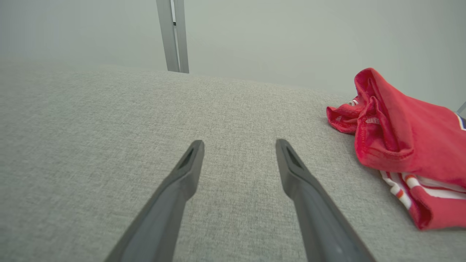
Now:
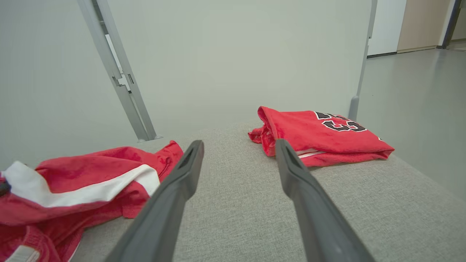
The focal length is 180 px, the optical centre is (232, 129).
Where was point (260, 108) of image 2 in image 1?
[367, 73]
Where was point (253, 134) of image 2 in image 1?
[338, 112]
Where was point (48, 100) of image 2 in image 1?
out of view
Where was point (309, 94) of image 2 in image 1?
[400, 86]
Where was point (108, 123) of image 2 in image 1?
[138, 39]
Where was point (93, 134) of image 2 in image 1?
[120, 47]
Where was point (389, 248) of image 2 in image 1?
out of view
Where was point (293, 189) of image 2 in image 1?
on the gripper
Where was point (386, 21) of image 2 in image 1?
out of view
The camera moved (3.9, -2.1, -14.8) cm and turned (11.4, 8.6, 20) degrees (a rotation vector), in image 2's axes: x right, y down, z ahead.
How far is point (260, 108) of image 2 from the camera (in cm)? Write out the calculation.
Same point in image 1: (367, 73)
Lens distortion: small
With the camera's turn undone = (367, 73) rotated by (-11.4, -8.6, -20) degrees = (306, 81)
Disparity in x = 306 − 260 = 46 px
Pixels from centre = 306 − 232 = 74 px
Depth = (focal length × move right − pixels from centre × move ahead) / disparity = (180 × 3.9 − 74 × (-14.8)) / 46 = (702 − (-1095.2)) / 46 = 1797.2 / 46 = 39.1 cm
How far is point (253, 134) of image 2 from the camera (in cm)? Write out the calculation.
Same point in image 1: (338, 112)
Lens distortion: small
With the camera's turn undone = (338, 112) rotated by (-11.4, -8.6, -20) degrees = (298, 119)
Disparity in x = 298 − 253 = 45 px
Pixels from centre = 298 − 232 = 66 px
Depth = (focal length × move right − pixels from centre × move ahead) / disparity = (180 × 3.9 − 66 × (-14.8)) / 45 = (702 − (-976.8)) / 45 = 1678.8 / 45 = 37.3 cm
